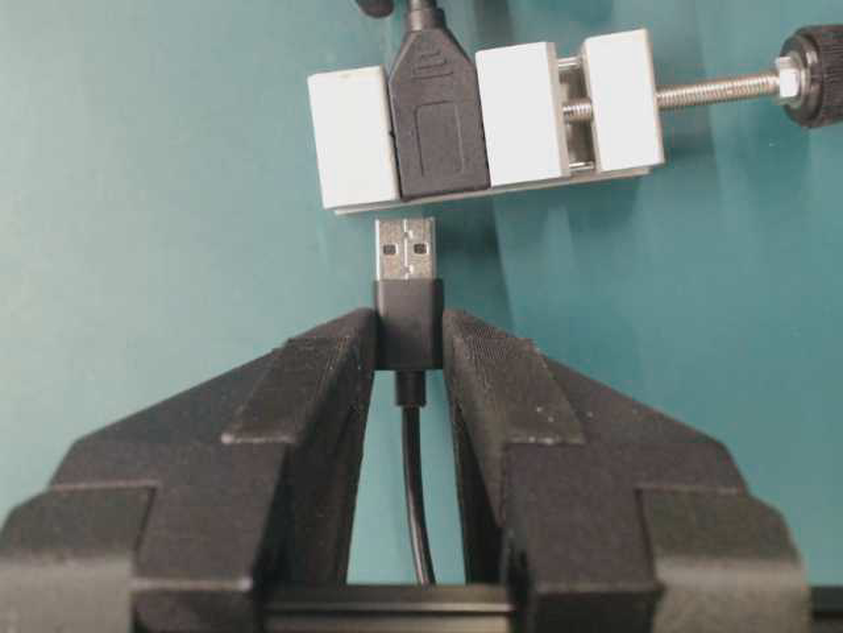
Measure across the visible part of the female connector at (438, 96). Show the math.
Actual span ≈ 1.5 cm
Edges: (390, 103), (477, 92)
Span in the image = √((477 − 390)² + (103 − 92)²) = 88 px
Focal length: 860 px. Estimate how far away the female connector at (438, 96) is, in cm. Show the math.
Depth = focal length × actual span ÷ span in the image = 860 × 1.5 ÷ 88 = 14.7 cm
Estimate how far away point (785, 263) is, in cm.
16.5
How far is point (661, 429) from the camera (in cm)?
9.0
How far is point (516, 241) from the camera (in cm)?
17.0
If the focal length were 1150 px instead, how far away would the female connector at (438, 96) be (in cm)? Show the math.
Depth = focal length × actual span ÷ span in the image = 1150 × 1.5 ÷ 88 = 19.6 cm
